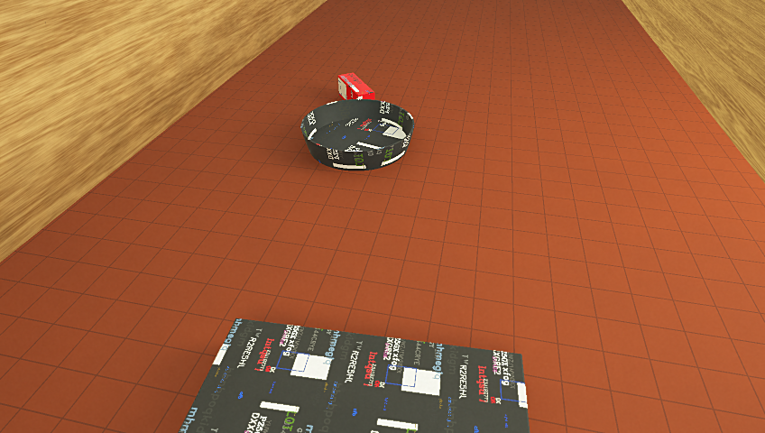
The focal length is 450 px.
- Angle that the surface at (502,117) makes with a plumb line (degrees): 90 deg
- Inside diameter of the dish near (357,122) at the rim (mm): 99 millimeters
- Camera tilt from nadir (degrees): 51 deg
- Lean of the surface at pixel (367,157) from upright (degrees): 12 deg
